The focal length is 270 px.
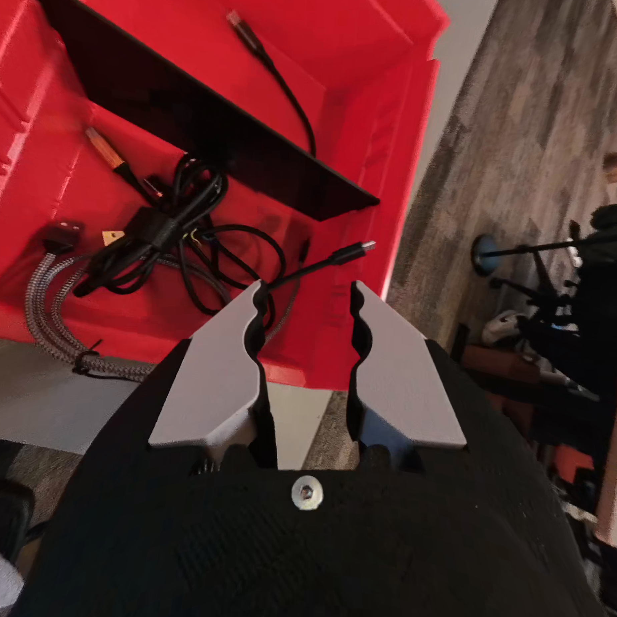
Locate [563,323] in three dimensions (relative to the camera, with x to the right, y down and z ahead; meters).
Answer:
(1.435, 0.087, 1.508)

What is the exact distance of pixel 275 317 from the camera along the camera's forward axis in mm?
244

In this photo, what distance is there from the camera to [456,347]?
1.472m

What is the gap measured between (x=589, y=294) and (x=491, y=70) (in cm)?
138.4

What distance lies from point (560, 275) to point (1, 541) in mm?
2861

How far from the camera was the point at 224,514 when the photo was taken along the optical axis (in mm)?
48

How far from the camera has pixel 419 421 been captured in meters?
0.067

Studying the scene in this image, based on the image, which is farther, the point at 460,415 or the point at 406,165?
the point at 406,165

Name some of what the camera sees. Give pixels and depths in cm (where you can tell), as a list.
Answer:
- usb-c cable [349,252]
- red bin [387,160]: 20.5 cm

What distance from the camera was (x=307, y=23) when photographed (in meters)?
0.216

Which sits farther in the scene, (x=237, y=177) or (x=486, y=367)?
(x=486, y=367)

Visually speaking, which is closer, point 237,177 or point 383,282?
point 383,282

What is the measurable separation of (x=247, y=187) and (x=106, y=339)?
0.159m

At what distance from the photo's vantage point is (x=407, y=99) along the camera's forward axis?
0.671ft

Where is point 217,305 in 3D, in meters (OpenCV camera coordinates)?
(-0.077, -0.003, 0.224)

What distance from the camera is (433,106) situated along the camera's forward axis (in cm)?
34.3

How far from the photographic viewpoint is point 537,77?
1.807m

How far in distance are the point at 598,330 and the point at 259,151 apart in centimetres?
168.9
